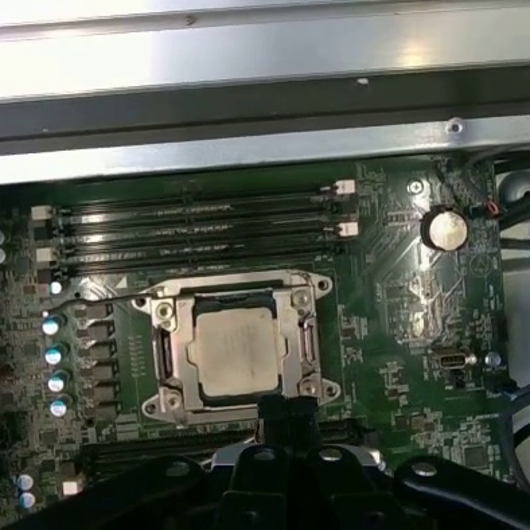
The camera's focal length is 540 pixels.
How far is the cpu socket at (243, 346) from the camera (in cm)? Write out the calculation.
Actual size ≈ 8.4 cm
Edge pixels: (153, 353), (318, 341)
Size in pixels = sqrt((318 - 153)^2 + (353 - 341)^2) = 165 px
Distance from the camera = focal length * actual size / size in pixels = 540 * 8.4 / 165 = 27.5 cm
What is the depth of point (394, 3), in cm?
30.3
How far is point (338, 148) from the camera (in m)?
0.127
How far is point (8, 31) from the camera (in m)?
0.294
